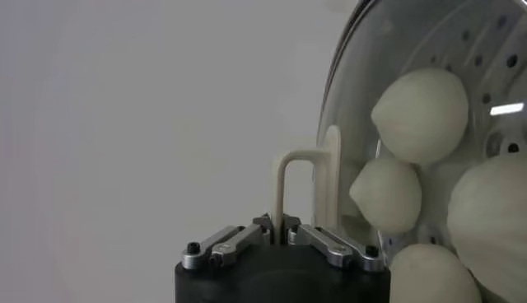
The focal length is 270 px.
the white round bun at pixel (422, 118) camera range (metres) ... 0.191
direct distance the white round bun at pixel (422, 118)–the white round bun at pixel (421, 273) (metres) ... 0.112
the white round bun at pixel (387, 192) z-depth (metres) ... 0.243
